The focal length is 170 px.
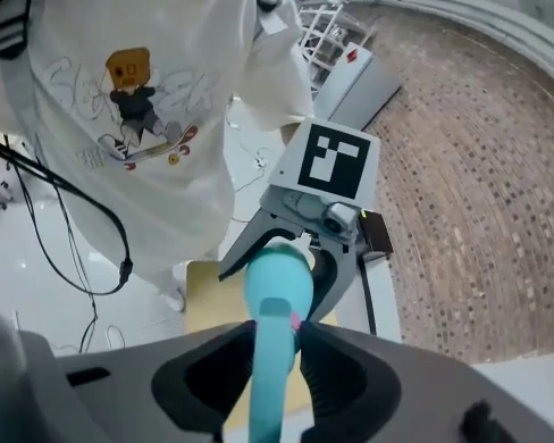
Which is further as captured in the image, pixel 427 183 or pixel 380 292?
pixel 380 292

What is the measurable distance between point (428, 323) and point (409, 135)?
5.932 feet

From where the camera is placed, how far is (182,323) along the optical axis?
3.418ft

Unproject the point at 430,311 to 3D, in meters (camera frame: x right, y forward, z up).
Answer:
(1.321, 1.040, -0.735)

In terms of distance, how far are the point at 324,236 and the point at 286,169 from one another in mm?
77

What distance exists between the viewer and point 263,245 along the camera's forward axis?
0.190 meters

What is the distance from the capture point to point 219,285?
22.93 inches

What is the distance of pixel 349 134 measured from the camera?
133mm

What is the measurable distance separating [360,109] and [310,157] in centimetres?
228.1

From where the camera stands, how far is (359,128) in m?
2.030

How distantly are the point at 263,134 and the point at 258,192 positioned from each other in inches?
44.24

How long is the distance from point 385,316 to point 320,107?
256.8cm

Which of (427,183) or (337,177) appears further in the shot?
(427,183)

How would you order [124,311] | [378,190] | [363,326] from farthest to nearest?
[378,190] → [363,326] → [124,311]

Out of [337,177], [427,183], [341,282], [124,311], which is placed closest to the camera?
[337,177]

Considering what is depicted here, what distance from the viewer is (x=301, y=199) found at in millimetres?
165

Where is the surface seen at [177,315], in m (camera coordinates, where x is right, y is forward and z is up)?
(-0.747, 1.058, -0.683)

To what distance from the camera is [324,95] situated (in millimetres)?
1906

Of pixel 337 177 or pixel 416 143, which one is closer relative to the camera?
pixel 337 177

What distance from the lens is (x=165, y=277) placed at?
1.986 feet

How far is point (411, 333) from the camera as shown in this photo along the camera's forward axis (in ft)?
3.742

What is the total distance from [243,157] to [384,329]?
8.181 ft

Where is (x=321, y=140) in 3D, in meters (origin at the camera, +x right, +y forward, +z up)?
(0.037, 0.138, 0.069)
